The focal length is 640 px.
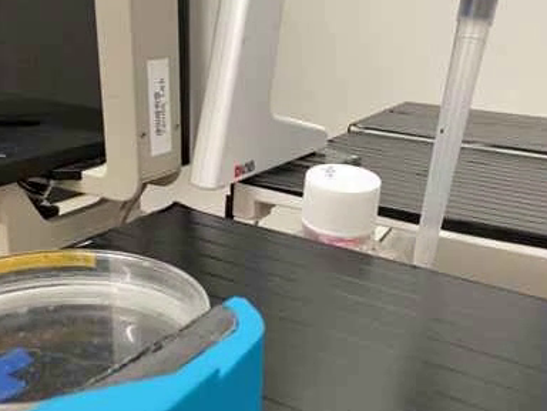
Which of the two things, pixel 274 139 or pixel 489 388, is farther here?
pixel 274 139

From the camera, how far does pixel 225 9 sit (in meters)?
0.36

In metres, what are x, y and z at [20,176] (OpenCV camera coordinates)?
(-0.130, -0.015, 0.344)

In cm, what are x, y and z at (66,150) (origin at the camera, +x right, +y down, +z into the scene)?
(-11.5, -3.0, 37.1)

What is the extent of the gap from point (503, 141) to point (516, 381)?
1.422 feet

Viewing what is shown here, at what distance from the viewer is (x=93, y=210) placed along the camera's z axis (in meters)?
0.42

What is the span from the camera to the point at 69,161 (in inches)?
14.77

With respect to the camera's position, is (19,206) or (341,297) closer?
(341,297)

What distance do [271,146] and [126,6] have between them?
134mm

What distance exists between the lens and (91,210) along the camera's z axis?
41.6 cm

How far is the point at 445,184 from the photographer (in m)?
0.31

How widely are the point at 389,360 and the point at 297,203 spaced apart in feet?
0.63

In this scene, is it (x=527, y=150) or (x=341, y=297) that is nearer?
(x=341, y=297)

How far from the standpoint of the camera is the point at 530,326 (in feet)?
0.77

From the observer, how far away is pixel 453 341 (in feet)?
0.72

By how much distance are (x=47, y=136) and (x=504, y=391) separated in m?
0.31

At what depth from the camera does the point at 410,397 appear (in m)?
0.19
